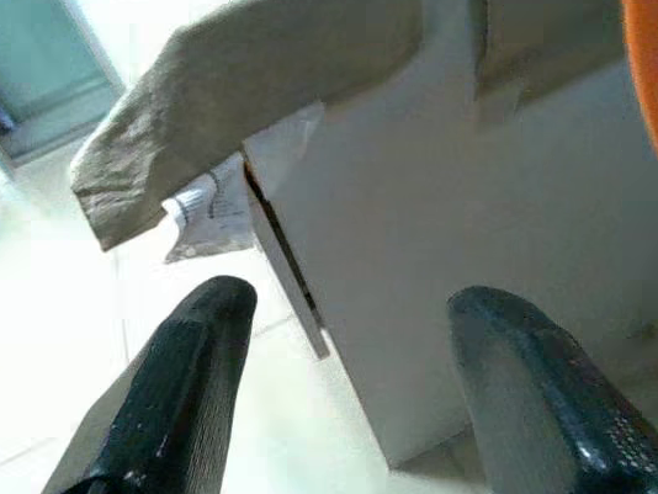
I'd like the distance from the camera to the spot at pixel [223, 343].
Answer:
about 8 centimetres
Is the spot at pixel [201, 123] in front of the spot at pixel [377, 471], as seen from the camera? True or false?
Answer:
true
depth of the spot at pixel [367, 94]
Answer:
about 43 centimetres
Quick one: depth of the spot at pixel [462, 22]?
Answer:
about 42 centimetres
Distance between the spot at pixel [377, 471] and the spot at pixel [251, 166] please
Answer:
about 71 centimetres
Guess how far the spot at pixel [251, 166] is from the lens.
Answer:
about 41 centimetres
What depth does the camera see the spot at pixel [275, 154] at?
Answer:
about 41 centimetres
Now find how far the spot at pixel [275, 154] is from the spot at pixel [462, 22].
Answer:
about 19 centimetres
